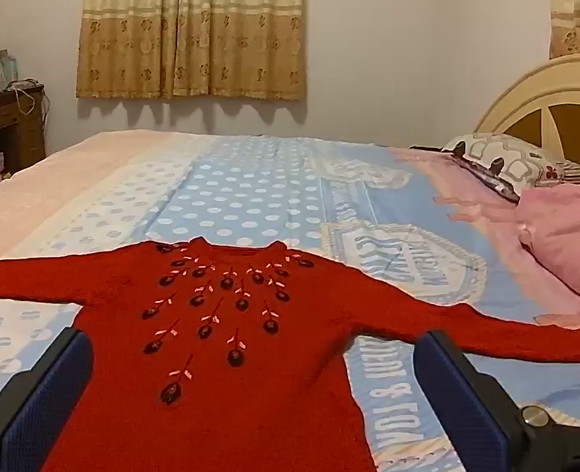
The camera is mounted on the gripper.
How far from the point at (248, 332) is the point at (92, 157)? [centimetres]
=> 98.9 cm
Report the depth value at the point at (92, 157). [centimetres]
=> 115.0 cm
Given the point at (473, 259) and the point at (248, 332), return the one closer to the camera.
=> the point at (248, 332)
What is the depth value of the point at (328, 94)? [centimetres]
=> 229.2 cm
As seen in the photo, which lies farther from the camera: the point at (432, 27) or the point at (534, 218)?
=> the point at (432, 27)
